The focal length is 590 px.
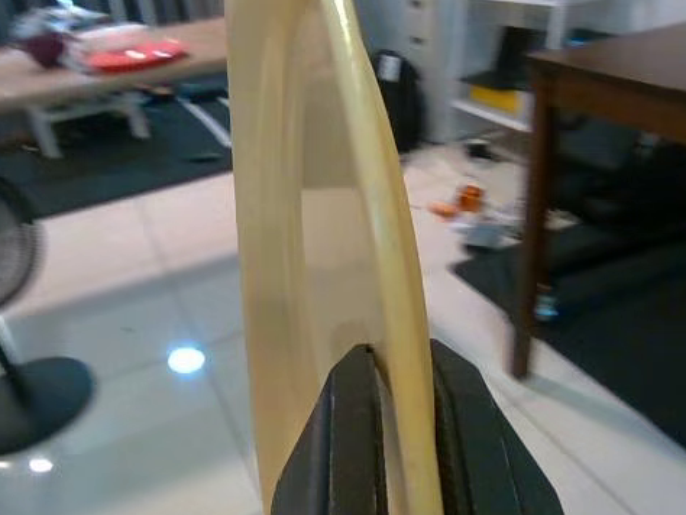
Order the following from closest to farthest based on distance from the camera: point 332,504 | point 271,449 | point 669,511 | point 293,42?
point 332,504, point 293,42, point 271,449, point 669,511

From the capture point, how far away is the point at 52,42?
115.5 centimetres

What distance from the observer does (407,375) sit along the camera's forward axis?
0.250 ft

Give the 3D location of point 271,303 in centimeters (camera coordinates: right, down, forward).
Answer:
(-2.3, 1.5, 18.6)

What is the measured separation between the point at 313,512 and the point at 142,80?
108.6 centimetres

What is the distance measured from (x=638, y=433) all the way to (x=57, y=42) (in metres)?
1.342

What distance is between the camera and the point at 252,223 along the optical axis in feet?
0.626

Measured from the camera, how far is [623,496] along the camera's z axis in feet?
3.166

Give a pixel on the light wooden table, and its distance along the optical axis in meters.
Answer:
(12, 75), 1.135 meters

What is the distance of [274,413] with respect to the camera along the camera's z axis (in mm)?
191

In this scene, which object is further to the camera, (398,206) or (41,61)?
(41,61)

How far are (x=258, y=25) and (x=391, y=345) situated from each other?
0.382 ft

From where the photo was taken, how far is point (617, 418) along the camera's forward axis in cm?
111.5

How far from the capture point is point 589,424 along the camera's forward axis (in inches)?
43.56

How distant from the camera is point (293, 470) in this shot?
0.243 ft

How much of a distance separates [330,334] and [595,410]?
113.7 centimetres

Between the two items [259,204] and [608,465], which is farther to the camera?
[608,465]

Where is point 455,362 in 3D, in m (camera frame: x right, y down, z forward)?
(0.017, 0.016, 0.091)
